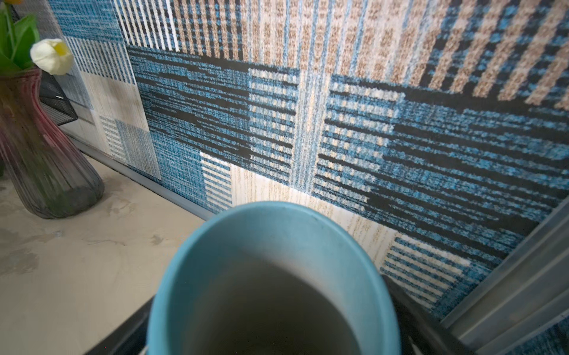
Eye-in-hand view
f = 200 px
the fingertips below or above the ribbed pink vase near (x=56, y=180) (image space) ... Below
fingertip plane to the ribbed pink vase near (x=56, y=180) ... 22.6 centimeters
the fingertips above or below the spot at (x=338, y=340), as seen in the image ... Above
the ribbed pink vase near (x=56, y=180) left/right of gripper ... Left
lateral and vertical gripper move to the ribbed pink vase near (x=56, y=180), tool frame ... Left by 36.0 centimeters / down by 6.5 centimeters
